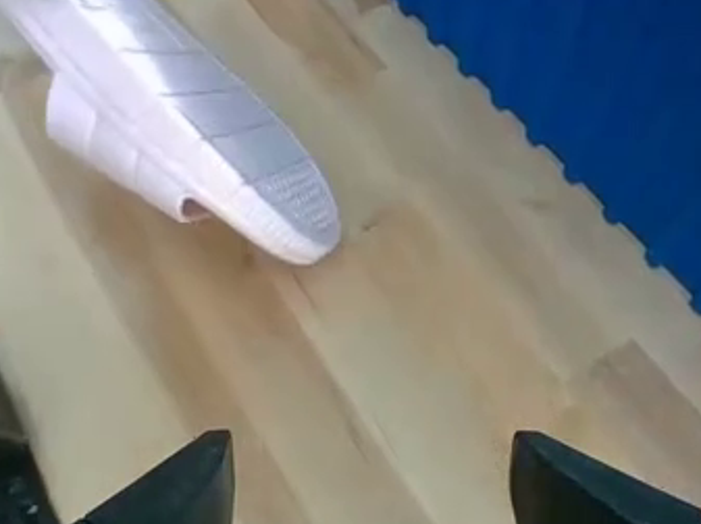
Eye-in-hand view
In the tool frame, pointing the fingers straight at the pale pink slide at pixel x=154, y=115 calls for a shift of 8 centimeters left and 5 centimeters up.
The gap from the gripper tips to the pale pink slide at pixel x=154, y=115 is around 21 centimeters.
